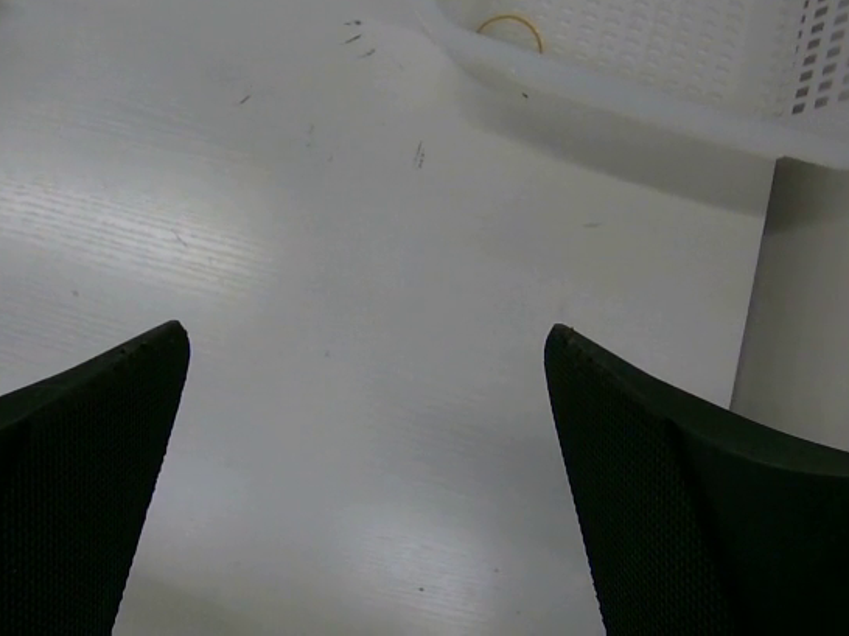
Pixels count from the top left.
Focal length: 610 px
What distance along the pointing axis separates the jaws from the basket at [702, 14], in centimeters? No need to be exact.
30cm
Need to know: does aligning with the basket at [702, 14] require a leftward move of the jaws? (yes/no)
No
